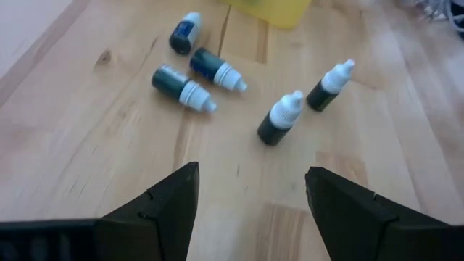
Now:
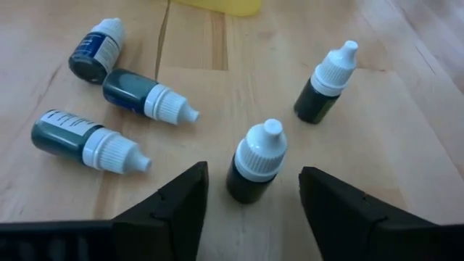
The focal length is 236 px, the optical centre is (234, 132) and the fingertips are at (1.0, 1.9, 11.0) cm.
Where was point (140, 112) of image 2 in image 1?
[210, 78]
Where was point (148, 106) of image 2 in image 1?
[218, 75]
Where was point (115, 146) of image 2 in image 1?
[199, 94]
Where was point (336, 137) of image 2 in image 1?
[330, 123]
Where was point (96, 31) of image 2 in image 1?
[188, 20]
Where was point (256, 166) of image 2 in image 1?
[283, 117]
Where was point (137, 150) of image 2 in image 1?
[210, 99]
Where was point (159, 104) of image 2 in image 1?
[225, 75]
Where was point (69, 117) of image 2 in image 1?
[175, 70]
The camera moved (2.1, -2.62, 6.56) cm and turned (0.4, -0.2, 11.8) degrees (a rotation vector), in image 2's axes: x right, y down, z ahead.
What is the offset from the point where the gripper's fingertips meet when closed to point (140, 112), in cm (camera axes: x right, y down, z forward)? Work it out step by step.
In image 1: (210, 78)
Lens distortion: small
Without the rotation = (210, 78) rotated by (-0.4, 0.2, -11.8) degrees = (201, 86)
Shift in x = 201 - 140 = 61 px
Pixels from centre = 201 - 234 = -33 px
Depth = (focal length * move right - pixels from centre * move ahead) / shift = (236 * 2.1 - (-33) * 6.56) / 61 = (495.6 - (-216.48)) / 61 = 712.08 / 61 = 11.7 cm
Right of the camera = (x - centre x) * depth / focal length = (140 - 234) * 11.7 / 236 = -4.7 cm
Down from the camera = (y - centre y) * depth / focal length = (112 - 132) * 11.7 / 236 = -1.0 cm
Offset = (right, down, depth) - fingertips = (-4.7, -1.0, 11.7) - (1.0, 1.9, 11.0) = (-5.7, -2.9, 0.7) cm
Would closing now pinch that exact spot? no
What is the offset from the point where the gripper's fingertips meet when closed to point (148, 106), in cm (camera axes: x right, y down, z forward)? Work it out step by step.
In image 1: (218, 75)
Lens distortion: small
Without the rotation = (218, 75) rotated by (-0.4, 0.2, -11.8) degrees = (208, 81)
Shift in x = 208 - 148 = 60 px
Pixels from centre = 208 - 234 = -26 px
Depth = (focal length * move right - pixels from centre * move ahead) / shift = (236 * 2.1 - (-26) * 6.56) / 60 = (495.6 - (-170.56)) / 60 = 666.16 / 60 = 11.1 cm
Right of the camera = (x - centre x) * depth / focal length = (148 - 234) * 11.1 / 236 = -4.0 cm
Down from the camera = (y - centre y) * depth / focal length = (106 - 132) * 11.1 / 236 = -1.2 cm
Offset = (right, down, depth) - fingertips = (-4.0, -1.2, 11.1) - (1.0, 1.9, 11.0) = (-5.0, -3.1, 0.1) cm
Would closing now pinch that exact spot? no
